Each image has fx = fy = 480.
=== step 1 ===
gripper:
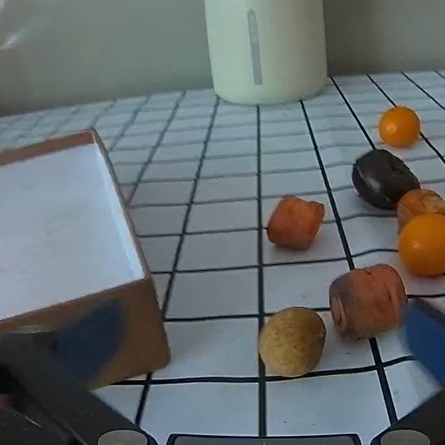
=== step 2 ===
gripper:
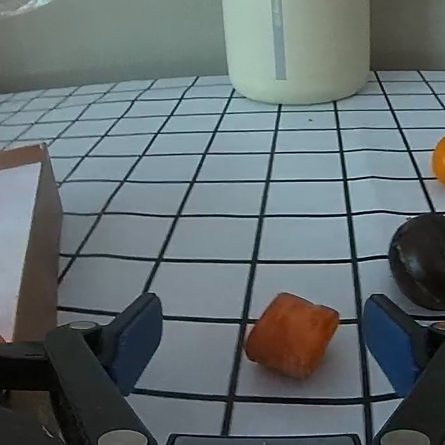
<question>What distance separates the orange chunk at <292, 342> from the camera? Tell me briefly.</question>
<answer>15.5 cm, roughly.</answer>
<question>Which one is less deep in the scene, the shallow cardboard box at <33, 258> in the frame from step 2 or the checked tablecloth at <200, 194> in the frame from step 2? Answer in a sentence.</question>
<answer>The nearer one is the shallow cardboard box.</answer>
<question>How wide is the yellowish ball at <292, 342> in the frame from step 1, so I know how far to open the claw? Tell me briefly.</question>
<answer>2.6 cm wide.</answer>
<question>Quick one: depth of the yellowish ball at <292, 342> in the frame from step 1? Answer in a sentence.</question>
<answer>The yellowish ball at <292, 342> in the frame from step 1 sits about 17.9 cm away.</answer>
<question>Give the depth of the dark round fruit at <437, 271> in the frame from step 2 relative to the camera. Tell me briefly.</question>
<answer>Looks like 17.7 cm.</answer>
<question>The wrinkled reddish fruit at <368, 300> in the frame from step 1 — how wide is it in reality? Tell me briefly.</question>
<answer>3.2 cm wide.</answer>
